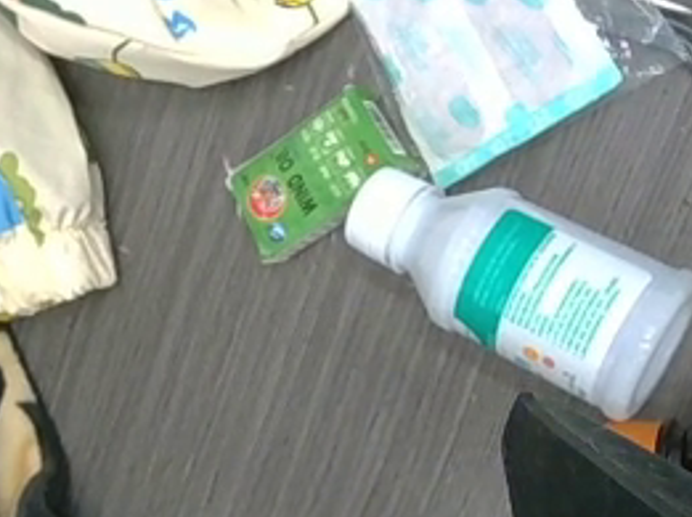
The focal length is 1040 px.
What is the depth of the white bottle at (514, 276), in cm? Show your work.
Actual span ≈ 4.0 cm
Endpoints: (482, 341), (546, 213)
Apparent span = √((546 − 482)² + (341 − 213)²) = 143 px
Distance = focal length × actual span ÷ apparent span = 1040 × 4.0 ÷ 143 = 29.1 cm
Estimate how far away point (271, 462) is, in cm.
38.1
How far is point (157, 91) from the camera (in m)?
0.41
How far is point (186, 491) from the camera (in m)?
0.40
